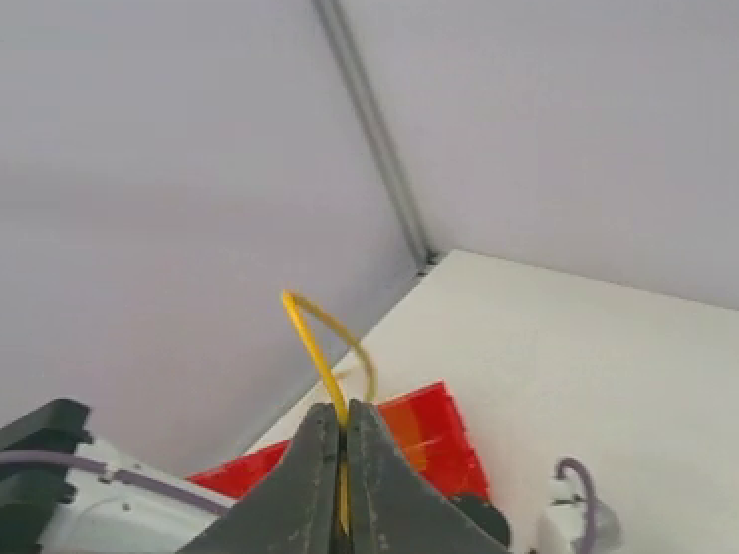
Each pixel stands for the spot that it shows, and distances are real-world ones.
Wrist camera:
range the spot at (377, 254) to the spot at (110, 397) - 480 mm
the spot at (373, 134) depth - 1182 mm
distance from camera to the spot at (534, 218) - 1086 mm
